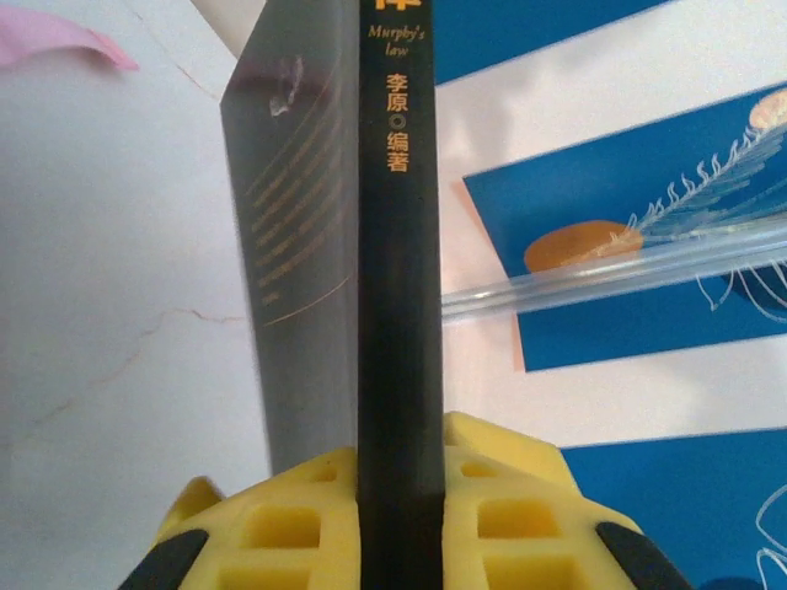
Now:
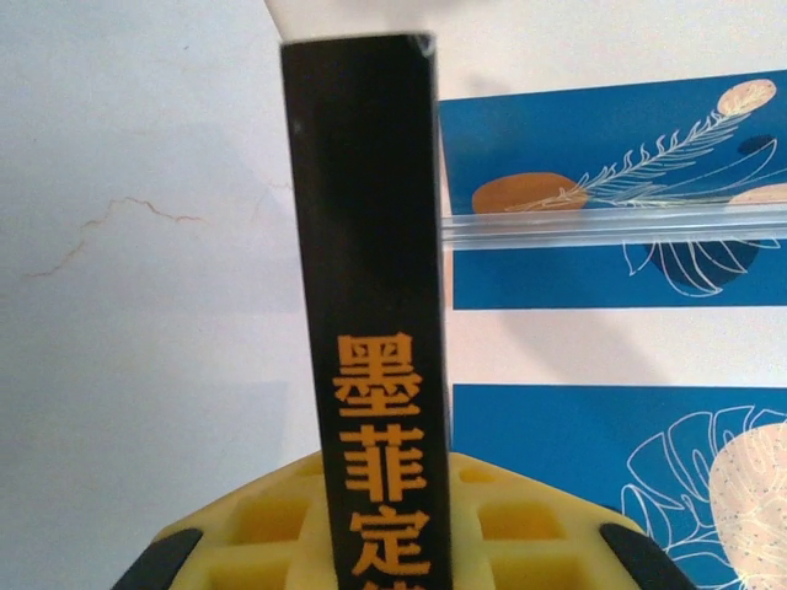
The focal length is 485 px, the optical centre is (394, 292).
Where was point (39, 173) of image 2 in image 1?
[101, 301]
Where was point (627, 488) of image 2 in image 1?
[764, 555]
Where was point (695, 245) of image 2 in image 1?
[781, 265]
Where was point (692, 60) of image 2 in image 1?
[704, 88]
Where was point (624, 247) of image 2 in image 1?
[698, 281]
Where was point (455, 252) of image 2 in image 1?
[519, 315]
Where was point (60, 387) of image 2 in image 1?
[123, 473]
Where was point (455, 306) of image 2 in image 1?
[526, 369]
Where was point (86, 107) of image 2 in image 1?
[137, 244]
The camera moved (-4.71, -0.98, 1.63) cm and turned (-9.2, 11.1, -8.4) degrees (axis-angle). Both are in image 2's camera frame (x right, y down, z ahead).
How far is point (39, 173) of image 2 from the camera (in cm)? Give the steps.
Match in image 1: (101, 301)
Lens distortion: small
With the camera's turn undone = (101, 301) rotated by (9.2, -11.1, 8.4) degrees = (-45, 159)
Shift in x = -45 - 39 = -84 px
Pixels from centre = -45 - 394 = -439 px
Depth = (focal length * move right - pixels from centre * move ahead) / shift = (485 * (-4.71) - (-439) * 1.63) / (-84) = (-2284.35 - (-715.57)) / (-84) = -1568.78 / (-84) = 18.7 cm
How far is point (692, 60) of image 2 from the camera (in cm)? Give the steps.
Match in image 1: (704, 88)
Lens distortion: small
With the camera's turn undone = (704, 88) rotated by (9.2, -11.1, 8.4) degrees = (632, 58)
Shift in x = 632 - 692 = -60 px
Pixels from centre = 632 - 394 = 238 px
Depth = (focal length * move right - pixels from centre * move ahead) / shift = (485 * (-4.71) - 238 * 1.63) / (-60) = (-2284.35 - 387.94) / (-60) = -2672.29 / (-60) = 44.5 cm
